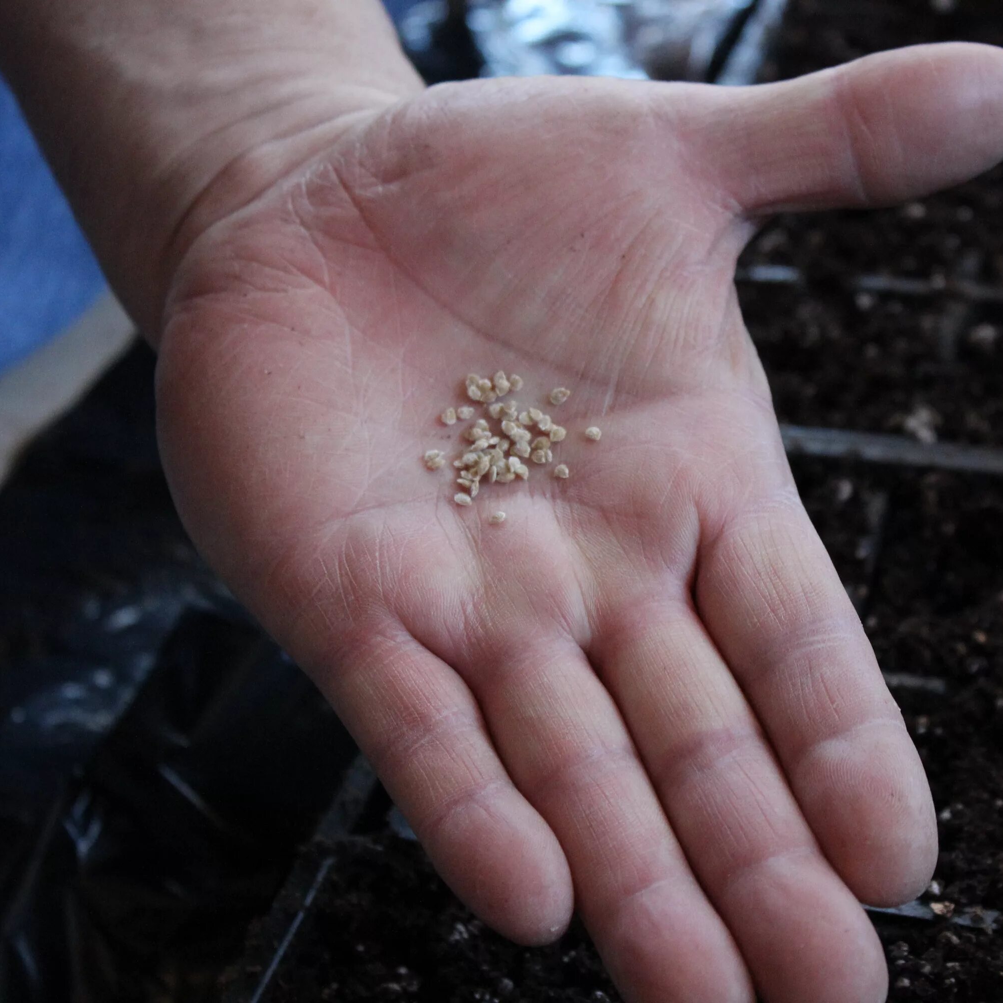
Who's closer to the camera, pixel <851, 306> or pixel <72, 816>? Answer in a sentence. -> Between pixel <851, 306> and pixel <72, 816>, the one closer to the camera is pixel <72, 816>.
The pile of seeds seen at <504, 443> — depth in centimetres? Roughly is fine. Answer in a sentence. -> The estimated depth of the pile of seeds seen at <504, 443> from the camera is 32 centimeters.
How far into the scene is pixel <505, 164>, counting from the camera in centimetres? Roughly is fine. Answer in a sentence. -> Relative to the camera, pixel <505, 164> sits at a depth of 33 centimeters.
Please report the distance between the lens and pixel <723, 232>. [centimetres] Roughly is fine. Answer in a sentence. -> The estimated depth of pixel <723, 232> from the camera is 32 centimeters.
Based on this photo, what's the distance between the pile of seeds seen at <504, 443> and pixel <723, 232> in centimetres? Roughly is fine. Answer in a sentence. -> Measured point to point, the pile of seeds seen at <504, 443> and pixel <723, 232> are 5 centimeters apart.
